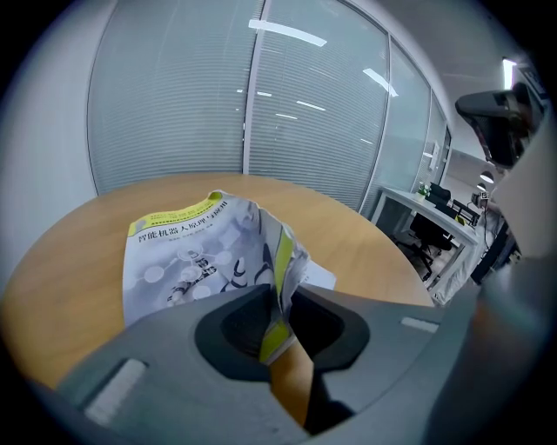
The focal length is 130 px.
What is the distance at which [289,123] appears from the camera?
2.198 feet

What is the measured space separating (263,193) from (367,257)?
1.070ft

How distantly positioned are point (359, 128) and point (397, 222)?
4.685ft

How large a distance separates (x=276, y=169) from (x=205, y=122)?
1.589 feet

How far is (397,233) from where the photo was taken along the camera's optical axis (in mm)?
1461

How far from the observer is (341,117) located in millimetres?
714

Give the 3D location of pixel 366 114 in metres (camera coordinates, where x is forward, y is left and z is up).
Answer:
(0.731, -0.703, 0.834)

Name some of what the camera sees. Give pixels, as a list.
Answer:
- cover (183, 253)

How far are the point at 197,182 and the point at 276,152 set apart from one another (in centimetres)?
50.2

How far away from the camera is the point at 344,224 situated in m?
0.291

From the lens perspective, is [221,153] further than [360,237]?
Yes

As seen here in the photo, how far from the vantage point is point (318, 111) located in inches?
26.20

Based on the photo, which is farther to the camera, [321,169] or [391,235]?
[391,235]

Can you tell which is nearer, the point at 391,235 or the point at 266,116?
the point at 266,116

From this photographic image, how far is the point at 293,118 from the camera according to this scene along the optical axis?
2.163 ft

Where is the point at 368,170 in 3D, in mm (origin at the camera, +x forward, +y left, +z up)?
(1002, -831, 455)

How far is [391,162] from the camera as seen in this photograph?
102.3cm

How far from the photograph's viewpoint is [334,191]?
39.65 inches
